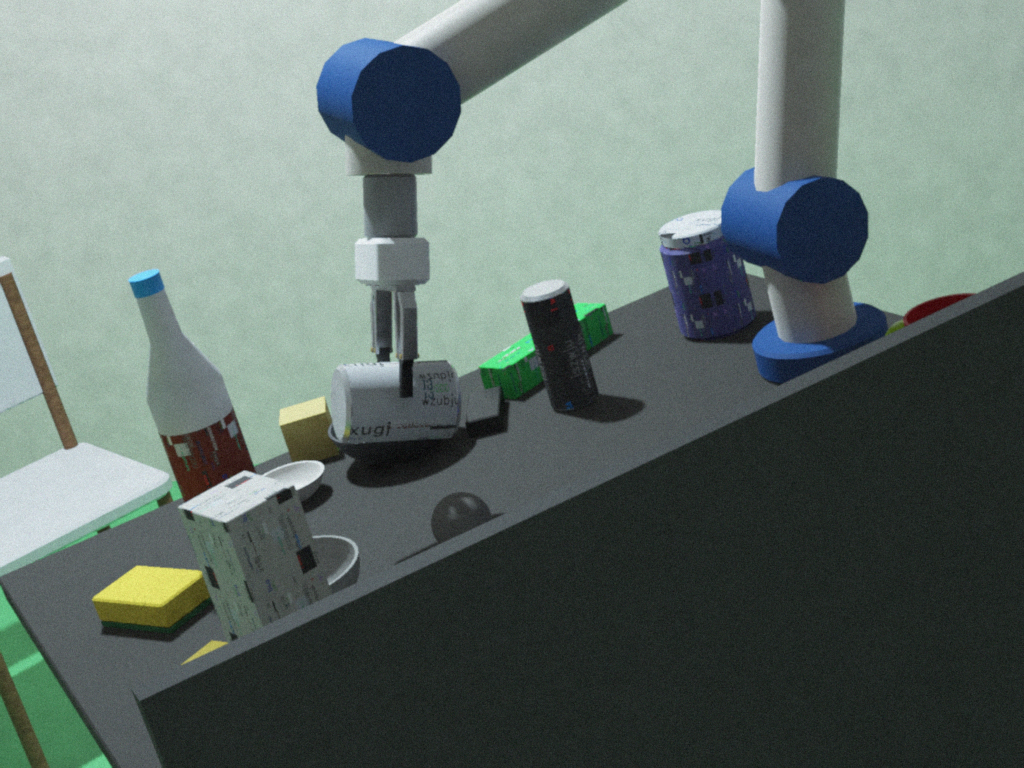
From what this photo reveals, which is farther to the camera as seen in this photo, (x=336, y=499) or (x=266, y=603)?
(x=336, y=499)

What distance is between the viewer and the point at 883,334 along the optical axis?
6.120 feet

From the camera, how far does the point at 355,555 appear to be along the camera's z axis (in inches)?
64.95

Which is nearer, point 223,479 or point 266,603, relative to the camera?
point 266,603

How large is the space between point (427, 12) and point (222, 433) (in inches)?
96.82

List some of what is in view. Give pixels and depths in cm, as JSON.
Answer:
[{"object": "sponge", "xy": [153, 599], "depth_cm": 172.9}, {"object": "jar", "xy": [705, 278], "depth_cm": 201.8}]

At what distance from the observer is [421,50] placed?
1663mm

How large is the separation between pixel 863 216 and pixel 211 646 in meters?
0.753

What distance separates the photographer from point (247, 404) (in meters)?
4.504

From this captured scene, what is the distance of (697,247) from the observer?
2.010 m

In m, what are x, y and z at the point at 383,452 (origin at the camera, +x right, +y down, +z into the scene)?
(-0.134, 0.071, 1.924)

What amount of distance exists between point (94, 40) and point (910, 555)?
3.308m

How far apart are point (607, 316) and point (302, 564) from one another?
79.0 cm

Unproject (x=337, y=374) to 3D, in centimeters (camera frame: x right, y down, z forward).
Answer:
(-16.3, -0.9, 172.4)

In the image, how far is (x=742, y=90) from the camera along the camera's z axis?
406.1 cm

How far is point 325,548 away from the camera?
1.711m

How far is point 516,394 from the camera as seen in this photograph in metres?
2.047

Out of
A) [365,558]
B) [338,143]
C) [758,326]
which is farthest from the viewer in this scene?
[338,143]
